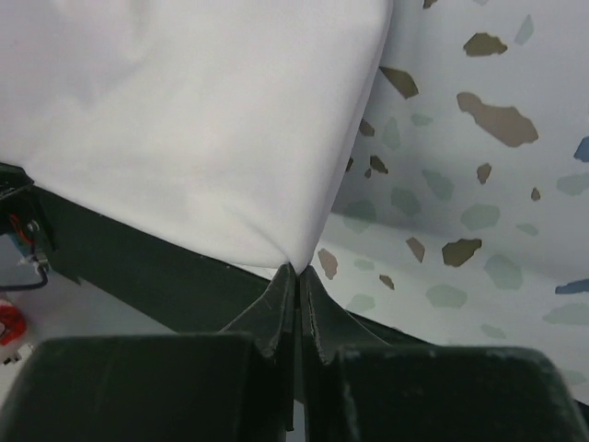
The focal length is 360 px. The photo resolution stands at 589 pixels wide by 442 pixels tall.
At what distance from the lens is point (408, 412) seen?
1.15 inches

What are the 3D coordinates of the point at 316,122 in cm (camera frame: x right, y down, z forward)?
(0.6, -4.1, 14.2)

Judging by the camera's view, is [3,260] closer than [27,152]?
No

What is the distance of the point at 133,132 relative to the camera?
0.19 m

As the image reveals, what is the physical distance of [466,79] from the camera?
0.13 metres

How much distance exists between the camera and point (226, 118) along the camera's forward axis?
165mm

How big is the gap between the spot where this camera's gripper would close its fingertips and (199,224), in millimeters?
54

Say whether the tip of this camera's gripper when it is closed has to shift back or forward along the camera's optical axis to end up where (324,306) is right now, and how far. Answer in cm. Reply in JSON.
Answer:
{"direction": "back", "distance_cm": 5.4}

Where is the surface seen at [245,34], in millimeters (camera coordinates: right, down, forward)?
(-24, -82, 153)

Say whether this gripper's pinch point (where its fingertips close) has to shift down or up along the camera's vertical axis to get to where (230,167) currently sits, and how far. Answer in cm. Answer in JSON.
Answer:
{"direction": "up", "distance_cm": 4.5}

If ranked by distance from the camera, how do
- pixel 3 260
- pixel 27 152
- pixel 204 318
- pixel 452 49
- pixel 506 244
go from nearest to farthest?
pixel 452 49, pixel 506 244, pixel 27 152, pixel 204 318, pixel 3 260

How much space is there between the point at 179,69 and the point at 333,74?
0.08 metres

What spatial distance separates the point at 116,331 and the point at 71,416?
0.49 meters

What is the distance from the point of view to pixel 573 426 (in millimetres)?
29

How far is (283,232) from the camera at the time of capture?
144 millimetres

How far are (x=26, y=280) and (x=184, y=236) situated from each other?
0.55 metres

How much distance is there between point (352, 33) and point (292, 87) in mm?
31

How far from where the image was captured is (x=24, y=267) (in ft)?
1.77

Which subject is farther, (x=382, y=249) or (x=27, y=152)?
(x=27, y=152)

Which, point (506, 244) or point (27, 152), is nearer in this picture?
point (506, 244)

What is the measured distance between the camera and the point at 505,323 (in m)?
0.17

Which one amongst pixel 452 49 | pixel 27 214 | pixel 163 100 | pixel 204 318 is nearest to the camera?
pixel 452 49

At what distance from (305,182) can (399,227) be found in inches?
2.32

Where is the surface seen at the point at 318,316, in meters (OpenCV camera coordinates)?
(0.004, 0.022, 0.087)

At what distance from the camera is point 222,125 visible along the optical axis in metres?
0.17

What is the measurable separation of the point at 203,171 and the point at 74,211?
0.855ft

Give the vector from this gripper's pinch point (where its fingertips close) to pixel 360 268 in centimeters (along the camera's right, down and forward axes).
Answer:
(3.4, 0.5, 5.1)
